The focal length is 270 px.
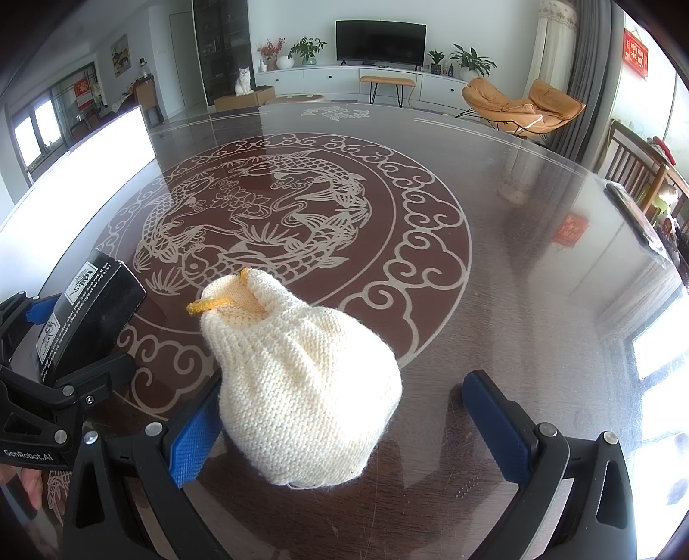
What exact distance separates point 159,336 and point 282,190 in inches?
5.90

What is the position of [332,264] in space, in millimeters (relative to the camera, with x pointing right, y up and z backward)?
(-10, 19, -156)

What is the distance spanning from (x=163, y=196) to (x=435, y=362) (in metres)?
0.297

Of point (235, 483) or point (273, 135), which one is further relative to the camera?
point (273, 135)

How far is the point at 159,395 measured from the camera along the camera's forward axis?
0.106 metres

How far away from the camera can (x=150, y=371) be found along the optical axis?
0.373 ft

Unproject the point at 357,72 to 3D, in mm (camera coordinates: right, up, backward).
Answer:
(84, 2143, -1863)

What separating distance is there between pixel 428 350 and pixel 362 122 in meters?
0.339

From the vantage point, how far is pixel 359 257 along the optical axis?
160 mm

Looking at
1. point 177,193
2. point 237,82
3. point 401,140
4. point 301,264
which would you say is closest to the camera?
point 301,264

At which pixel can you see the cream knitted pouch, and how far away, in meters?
(297, 387), 0.071 meters

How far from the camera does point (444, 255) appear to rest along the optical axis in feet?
0.532

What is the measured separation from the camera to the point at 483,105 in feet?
3.999

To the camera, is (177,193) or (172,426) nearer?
(172,426)

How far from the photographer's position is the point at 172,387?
0.110 meters

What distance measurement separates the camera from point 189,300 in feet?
0.464

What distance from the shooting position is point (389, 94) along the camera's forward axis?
1.958m

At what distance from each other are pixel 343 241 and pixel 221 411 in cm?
12.6
